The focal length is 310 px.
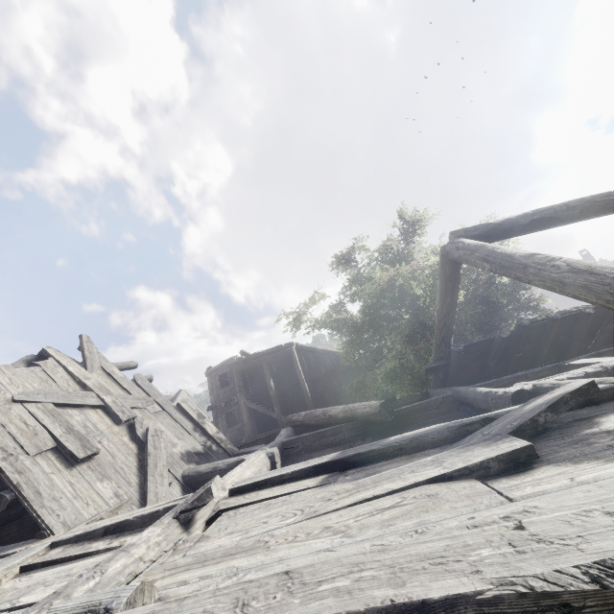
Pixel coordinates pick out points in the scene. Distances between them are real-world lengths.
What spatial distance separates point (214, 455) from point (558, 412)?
6364 millimetres

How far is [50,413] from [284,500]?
4.74 meters

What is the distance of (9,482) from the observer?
13.1ft

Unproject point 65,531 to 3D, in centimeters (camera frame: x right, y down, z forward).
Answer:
(-301, 279, 383)

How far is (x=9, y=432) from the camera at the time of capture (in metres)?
4.54

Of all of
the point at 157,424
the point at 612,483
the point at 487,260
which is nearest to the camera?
the point at 612,483

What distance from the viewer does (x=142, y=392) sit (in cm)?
720

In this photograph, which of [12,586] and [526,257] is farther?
[526,257]

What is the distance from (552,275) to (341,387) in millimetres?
20652

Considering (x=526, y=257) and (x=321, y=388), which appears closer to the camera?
(x=526, y=257)

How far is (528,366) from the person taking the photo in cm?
925

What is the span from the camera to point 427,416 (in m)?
7.02

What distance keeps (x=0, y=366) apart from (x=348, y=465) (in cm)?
636

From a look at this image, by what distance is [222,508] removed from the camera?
292 cm

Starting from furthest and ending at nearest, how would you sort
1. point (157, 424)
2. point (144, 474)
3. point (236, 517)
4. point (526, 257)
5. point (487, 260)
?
point (157, 424) > point (144, 474) > point (487, 260) > point (526, 257) > point (236, 517)

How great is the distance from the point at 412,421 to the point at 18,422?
7.27 metres

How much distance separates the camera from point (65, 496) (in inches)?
167

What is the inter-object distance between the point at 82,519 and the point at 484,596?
510 centimetres

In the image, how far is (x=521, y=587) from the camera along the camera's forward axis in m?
0.97

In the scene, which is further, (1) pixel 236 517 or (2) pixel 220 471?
(2) pixel 220 471

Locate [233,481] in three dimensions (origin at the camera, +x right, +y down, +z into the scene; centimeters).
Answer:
(-94, 222, 391)

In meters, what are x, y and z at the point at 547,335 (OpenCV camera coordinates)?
(6.35, 0.75, 8.11)

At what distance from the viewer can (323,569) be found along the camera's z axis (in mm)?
1276
